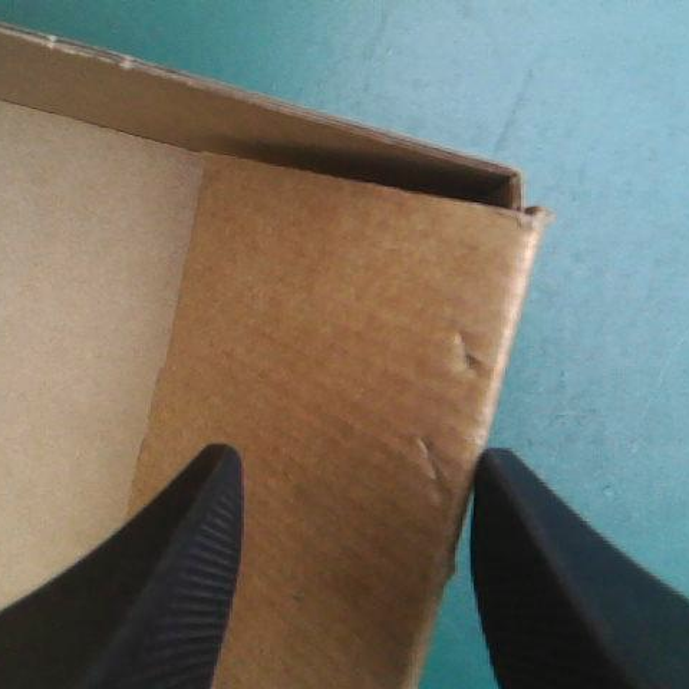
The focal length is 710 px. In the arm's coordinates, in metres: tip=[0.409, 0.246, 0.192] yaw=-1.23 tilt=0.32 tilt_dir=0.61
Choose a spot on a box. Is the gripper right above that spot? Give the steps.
Box: at (154, 264)
Going straight down, the gripper lands at: (360, 479)
Offset right in the picture ≈ -0.072 m
Offset up in the picture ≈ 0.039 m
Picture right, in the arm's axes = (cos(yaw), sin(yaw)) = (cos(-1.23), sin(-1.23)) = (0.334, -0.942)
Picture up, in the arm's axes = (-sin(yaw), cos(yaw)) = (0.942, 0.334)
Move = offset right × picture right + offset up × picture up = -0.072 × (0.334, -0.942) + 0.039 × (0.942, 0.334) = (0.013, 0.081) m
Target = tip + move = (0.409, 0.246) + (0.013, 0.081) = (0.422, 0.327) m
Distance to move = √(0.013² + 0.081²) = 0.082 m
Lined up (within 0.02 m)? 0.082 ≥ 0.02, so no
